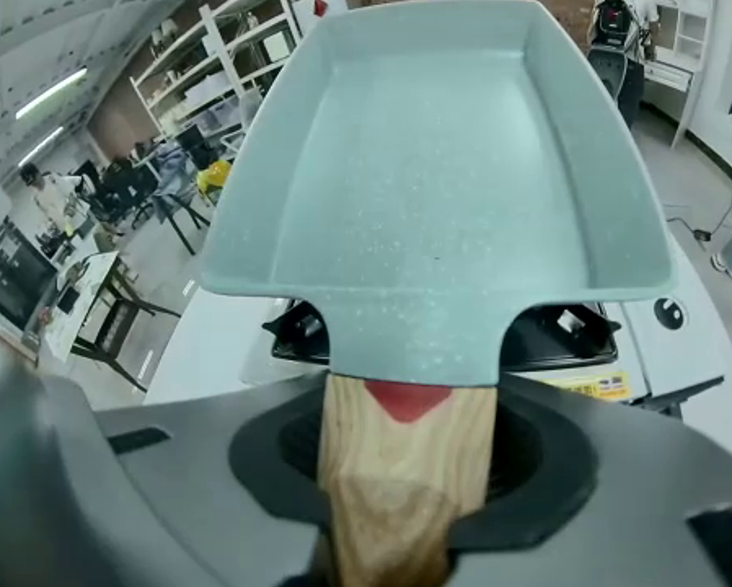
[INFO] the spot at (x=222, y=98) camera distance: 2.48 m
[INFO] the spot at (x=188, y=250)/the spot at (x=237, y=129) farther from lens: The spot at (x=237, y=129)
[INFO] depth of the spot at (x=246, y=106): 2.15 m
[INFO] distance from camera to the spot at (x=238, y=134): 2.38 m
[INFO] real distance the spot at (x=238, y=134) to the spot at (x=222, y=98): 0.82 m
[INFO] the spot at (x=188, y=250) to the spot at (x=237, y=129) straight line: 1.98 m
